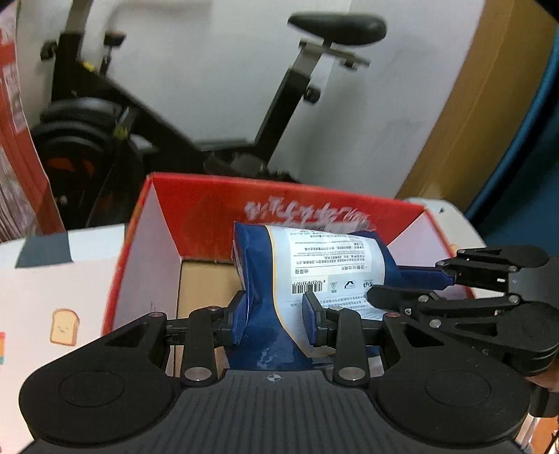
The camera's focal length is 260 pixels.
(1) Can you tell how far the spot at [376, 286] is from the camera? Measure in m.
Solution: ~0.178m.
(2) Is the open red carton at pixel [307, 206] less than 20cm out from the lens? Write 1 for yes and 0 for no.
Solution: 0
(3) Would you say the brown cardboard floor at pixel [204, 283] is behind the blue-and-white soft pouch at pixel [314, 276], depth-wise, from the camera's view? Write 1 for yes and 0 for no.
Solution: 1
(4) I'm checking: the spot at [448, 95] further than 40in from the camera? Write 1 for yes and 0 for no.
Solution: 0
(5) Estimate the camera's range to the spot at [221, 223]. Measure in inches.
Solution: ~10.3in.
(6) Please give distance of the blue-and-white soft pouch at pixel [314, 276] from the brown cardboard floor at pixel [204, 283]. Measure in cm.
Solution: ~15.9cm.
